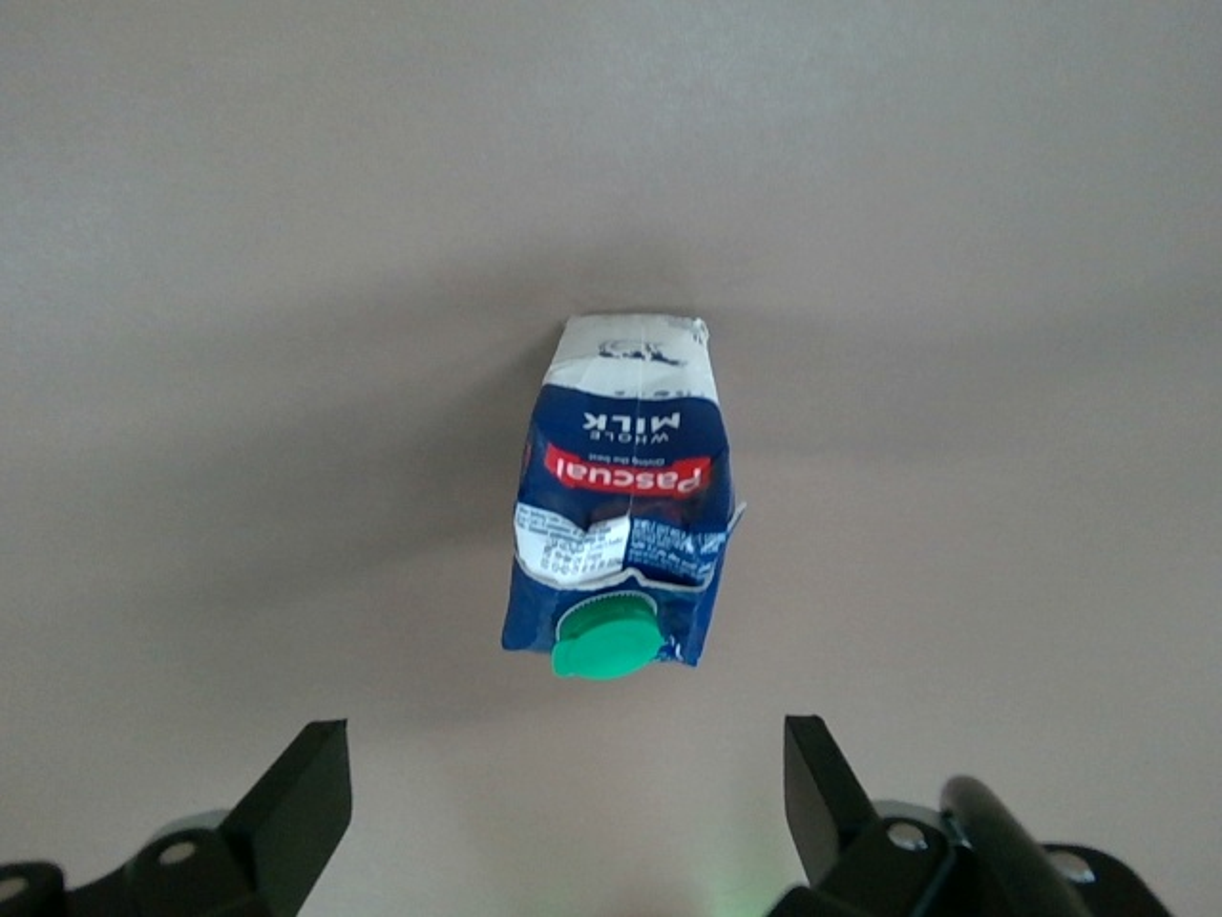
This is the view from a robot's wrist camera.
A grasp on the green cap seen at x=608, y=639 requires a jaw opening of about 3.3 cm.
